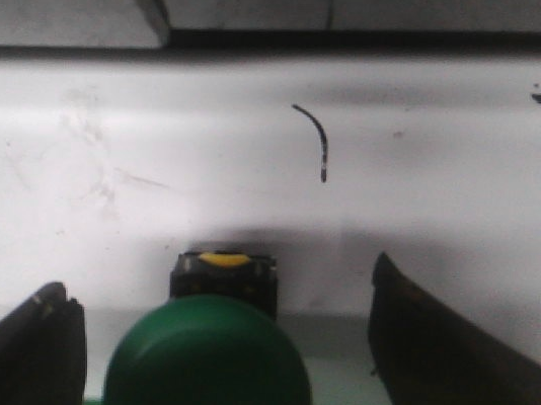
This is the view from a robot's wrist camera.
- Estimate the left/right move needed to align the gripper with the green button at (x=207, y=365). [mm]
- Left 4 millimeters
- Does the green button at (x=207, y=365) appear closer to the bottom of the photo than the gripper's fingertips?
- Yes
